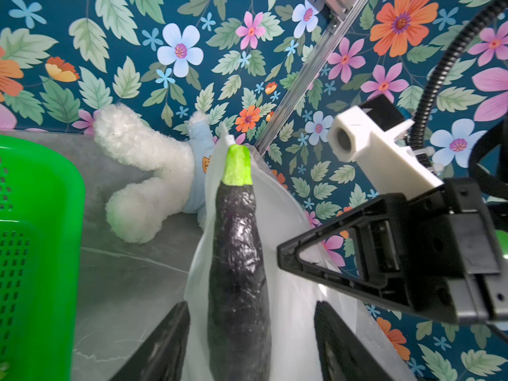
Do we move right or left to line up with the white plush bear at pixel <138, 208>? Left
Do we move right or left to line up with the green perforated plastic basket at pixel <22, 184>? Left
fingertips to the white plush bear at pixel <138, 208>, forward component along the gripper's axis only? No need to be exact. 166 millimeters
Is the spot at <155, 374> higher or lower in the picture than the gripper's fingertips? Lower
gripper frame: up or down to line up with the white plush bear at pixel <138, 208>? Down
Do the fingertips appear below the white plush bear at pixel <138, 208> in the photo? Yes
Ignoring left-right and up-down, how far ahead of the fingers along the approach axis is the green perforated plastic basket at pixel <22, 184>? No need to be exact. 152 millimeters
